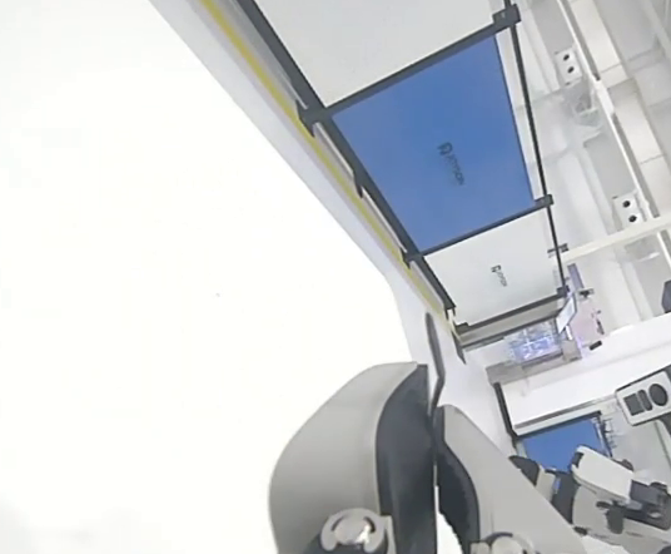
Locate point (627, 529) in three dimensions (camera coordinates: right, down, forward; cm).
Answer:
(19.8, 16.8, 34.8)

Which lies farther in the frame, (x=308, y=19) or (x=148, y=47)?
(x=308, y=19)

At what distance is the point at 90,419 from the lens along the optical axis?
9.84 inches

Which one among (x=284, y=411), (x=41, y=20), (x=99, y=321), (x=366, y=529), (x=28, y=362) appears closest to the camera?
(x=366, y=529)

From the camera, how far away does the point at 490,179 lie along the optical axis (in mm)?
2829

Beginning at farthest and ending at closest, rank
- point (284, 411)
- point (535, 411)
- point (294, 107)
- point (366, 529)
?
point (535, 411), point (294, 107), point (284, 411), point (366, 529)

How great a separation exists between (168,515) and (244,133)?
337mm

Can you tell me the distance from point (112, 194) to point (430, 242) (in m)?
2.92

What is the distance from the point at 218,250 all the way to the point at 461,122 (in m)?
2.33

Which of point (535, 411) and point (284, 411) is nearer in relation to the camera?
point (284, 411)

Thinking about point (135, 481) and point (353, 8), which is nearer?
point (135, 481)

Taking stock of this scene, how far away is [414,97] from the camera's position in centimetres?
247.3

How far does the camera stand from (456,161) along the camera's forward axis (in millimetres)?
2734

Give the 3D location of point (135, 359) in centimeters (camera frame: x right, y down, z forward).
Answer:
(-9.5, 4.0, 29.2)

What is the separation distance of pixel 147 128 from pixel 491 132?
2.42m

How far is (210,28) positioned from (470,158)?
1.20m

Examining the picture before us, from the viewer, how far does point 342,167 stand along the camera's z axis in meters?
2.85

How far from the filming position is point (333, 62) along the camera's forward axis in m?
2.34

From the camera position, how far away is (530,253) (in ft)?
10.78

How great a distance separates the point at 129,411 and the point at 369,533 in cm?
21.1

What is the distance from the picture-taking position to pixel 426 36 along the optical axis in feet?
7.43

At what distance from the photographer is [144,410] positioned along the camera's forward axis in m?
0.28

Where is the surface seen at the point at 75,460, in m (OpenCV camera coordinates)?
(-0.102, 0.072, 0.234)
